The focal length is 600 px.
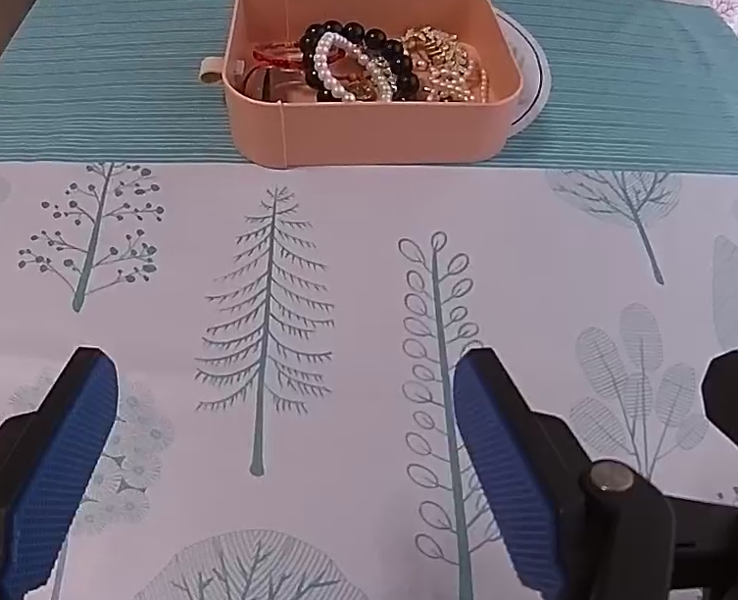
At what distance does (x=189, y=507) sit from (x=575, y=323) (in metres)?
0.205

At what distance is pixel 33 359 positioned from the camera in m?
0.271

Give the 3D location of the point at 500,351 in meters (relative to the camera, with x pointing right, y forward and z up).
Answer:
(0.064, 0.291, -0.026)

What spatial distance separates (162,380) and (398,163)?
18.4cm

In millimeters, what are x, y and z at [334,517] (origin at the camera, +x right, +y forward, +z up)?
(-12, 245, -93)

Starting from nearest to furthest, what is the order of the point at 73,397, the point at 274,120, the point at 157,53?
the point at 73,397
the point at 274,120
the point at 157,53

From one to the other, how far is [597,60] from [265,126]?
276mm

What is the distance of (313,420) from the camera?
0.268m

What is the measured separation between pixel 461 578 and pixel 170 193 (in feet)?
0.844

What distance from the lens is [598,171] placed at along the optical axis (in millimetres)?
357

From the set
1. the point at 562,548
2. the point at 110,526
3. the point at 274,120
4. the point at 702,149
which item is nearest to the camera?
the point at 562,548

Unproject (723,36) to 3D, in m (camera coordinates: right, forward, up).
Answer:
(0.348, 0.461, 0.226)

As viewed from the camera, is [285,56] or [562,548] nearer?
[562,548]

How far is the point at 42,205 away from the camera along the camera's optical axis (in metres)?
0.322

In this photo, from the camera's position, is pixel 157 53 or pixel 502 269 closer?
pixel 502 269

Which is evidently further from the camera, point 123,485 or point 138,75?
point 138,75

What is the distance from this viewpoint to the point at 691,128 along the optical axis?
0.386m

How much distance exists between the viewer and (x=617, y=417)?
27.4 centimetres

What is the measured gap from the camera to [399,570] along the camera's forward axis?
0.235m

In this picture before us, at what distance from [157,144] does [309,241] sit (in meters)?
0.124

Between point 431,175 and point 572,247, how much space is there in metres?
0.093

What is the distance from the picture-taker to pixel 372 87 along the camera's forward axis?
0.379 metres

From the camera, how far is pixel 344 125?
1.058 ft
